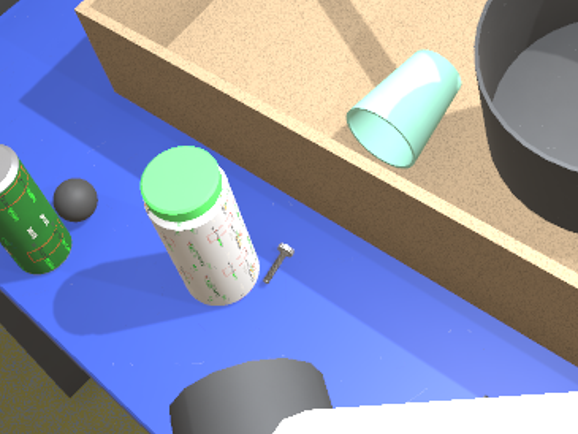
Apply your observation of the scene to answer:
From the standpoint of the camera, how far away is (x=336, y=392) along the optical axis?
31.05 inches

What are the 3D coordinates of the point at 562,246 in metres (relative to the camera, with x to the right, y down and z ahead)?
(0.221, 0.023, 0.818)

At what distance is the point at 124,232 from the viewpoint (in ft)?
2.947

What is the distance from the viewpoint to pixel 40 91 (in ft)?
3.292

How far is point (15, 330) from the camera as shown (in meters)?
1.390

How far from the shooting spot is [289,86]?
950 millimetres

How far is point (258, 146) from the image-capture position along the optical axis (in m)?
0.847

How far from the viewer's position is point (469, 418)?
1.438 feet

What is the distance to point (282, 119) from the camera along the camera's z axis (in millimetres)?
783

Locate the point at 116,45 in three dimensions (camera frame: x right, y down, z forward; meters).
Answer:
(-0.154, -0.153, 0.884)

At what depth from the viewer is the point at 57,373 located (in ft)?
5.009
